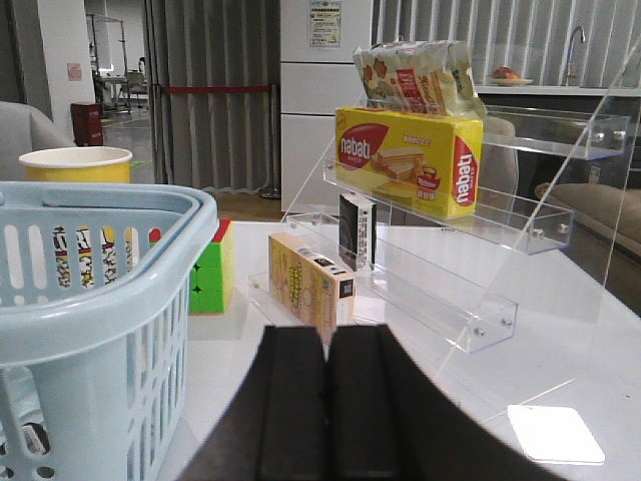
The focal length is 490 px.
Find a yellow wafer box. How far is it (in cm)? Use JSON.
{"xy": [417, 160], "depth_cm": 47.9}
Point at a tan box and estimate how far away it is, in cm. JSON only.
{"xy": [314, 288], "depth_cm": 51.1}
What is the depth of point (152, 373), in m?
0.298
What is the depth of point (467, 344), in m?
0.374
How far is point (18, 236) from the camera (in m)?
0.397
